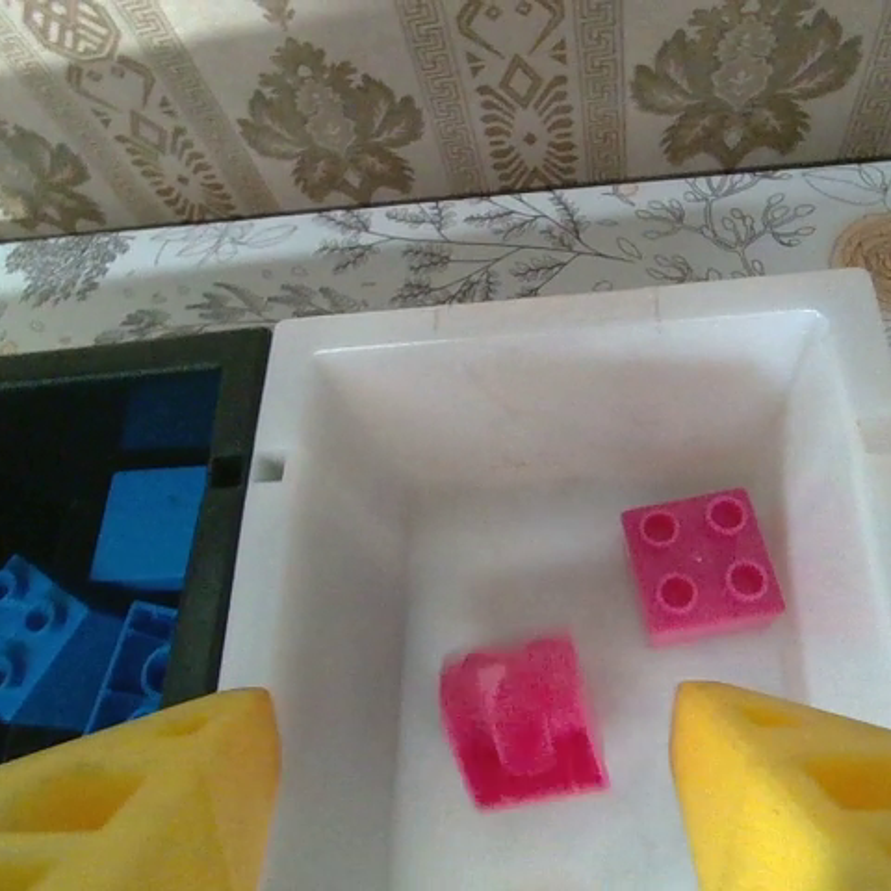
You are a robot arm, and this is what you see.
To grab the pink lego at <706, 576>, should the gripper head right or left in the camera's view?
Right.
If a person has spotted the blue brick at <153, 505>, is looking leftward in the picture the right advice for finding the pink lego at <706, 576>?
No.
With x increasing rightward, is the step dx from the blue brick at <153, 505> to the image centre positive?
Yes.
